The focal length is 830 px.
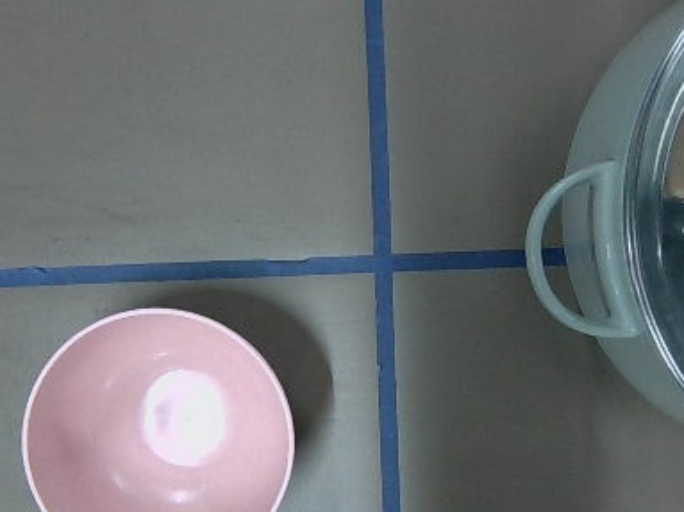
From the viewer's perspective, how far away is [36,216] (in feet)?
1.544

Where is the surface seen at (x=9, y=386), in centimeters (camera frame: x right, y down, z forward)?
(-18.5, 7.3, 47.5)

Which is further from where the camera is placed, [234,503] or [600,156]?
[234,503]

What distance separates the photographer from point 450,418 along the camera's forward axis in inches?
17.87

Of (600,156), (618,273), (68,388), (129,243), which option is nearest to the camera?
(618,273)

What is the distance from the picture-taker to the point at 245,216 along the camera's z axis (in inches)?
18.12

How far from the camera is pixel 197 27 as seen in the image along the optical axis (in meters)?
0.459

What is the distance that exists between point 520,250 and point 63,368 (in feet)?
0.805

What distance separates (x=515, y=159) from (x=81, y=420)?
271 millimetres

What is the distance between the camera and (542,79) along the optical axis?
0.443 m

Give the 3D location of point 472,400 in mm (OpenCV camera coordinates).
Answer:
(72, 80, 452)

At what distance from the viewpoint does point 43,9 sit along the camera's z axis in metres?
0.466

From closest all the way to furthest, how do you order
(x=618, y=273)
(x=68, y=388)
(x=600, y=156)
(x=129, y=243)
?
(x=618, y=273) → (x=600, y=156) → (x=68, y=388) → (x=129, y=243)

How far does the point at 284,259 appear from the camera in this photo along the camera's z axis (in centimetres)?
45.9

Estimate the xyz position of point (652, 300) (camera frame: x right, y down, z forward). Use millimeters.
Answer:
(120, 17, 312)

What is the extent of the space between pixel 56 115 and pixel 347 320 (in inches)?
7.70

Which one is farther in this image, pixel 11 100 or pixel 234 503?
pixel 11 100

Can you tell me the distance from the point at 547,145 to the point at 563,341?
0.108m

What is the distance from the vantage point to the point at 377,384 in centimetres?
45.7

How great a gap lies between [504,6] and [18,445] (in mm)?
362

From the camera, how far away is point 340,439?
46.0cm

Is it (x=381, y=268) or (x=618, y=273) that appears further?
(x=381, y=268)

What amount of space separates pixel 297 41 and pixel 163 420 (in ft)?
0.719
